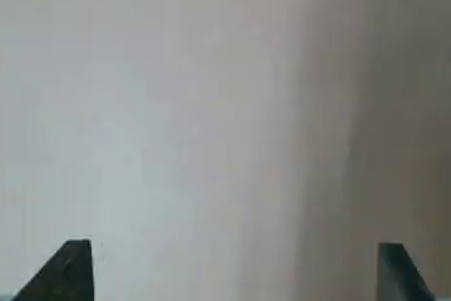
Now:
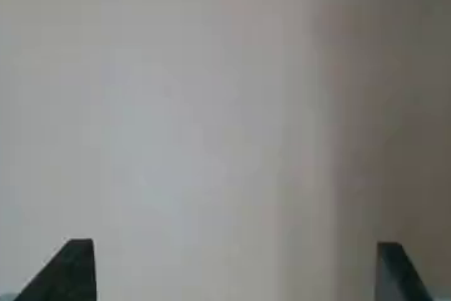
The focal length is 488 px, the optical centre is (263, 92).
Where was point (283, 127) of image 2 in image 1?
[254, 170]
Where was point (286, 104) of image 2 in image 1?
[259, 148]
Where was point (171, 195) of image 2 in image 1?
[134, 226]
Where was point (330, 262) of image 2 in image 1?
out of view
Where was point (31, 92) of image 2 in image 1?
[8, 107]
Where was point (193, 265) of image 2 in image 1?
[147, 300]
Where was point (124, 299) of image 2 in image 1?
out of view
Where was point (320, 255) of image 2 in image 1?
out of view
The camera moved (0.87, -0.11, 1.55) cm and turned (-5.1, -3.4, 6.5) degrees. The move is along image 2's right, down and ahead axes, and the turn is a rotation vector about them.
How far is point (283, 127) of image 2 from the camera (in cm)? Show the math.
Same point in image 1: (254, 170)
Lens distortion: small
Without the rotation = (254, 170) rotated by (5.1, 3.4, -6.5) degrees = (289, 125)
Disparity in x = 289 - 283 = 6 px, too small to triangulate
Estimated depth ≈ 59.6 cm
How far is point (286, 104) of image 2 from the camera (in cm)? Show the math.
Same point in image 1: (259, 148)
Lens distortion: small
Without the rotation = (259, 148) rotated by (5.1, 3.4, -6.5) degrees = (292, 103)
Disparity in x = 292 - 286 = 6 px, too small to triangulate
Estimated depth ≈ 59.2 cm
